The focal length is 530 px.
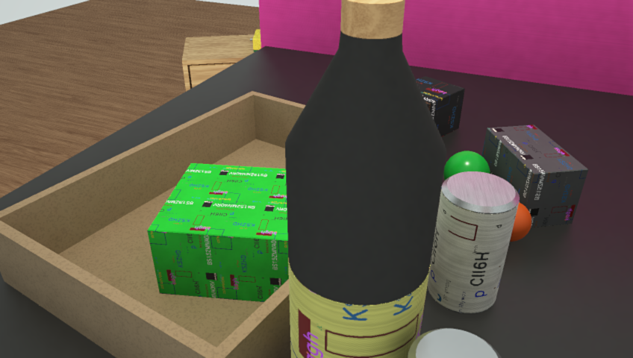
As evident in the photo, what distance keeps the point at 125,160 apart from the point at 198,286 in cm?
19.3

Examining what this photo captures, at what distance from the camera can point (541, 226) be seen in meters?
0.62

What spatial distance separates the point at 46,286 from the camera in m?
0.47

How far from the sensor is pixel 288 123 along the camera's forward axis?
75.7 centimetres

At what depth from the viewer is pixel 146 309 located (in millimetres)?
400

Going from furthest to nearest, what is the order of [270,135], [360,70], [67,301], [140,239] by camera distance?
[270,135] → [140,239] → [67,301] → [360,70]

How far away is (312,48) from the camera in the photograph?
118.7 cm

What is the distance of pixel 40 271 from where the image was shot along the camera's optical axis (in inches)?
18.37

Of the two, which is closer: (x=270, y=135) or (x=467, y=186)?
(x=467, y=186)

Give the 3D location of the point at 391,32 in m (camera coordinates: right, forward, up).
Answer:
(0.035, 0.246, 0.068)

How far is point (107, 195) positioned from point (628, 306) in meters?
0.56

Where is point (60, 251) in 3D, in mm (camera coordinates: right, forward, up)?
(-276, 570, -79)

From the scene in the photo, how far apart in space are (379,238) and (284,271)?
9.03 inches

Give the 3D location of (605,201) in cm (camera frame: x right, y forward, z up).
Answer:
(36.5, 66.7, -2.9)

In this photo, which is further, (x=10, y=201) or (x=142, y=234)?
(x=10, y=201)

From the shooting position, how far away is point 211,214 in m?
0.50

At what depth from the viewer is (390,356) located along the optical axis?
31.9 cm

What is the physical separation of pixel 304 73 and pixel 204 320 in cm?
68.3

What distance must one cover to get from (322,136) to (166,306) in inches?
12.48

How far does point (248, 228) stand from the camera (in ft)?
1.57

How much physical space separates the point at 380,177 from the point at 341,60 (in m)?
0.06

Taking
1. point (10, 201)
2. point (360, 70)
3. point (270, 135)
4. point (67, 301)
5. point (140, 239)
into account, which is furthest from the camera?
point (270, 135)

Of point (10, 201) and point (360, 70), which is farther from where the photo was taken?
point (10, 201)
